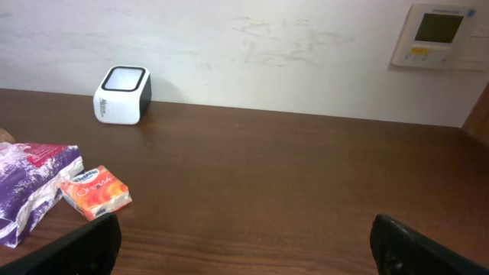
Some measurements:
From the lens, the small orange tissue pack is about 12 inches away.
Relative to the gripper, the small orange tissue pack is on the left.
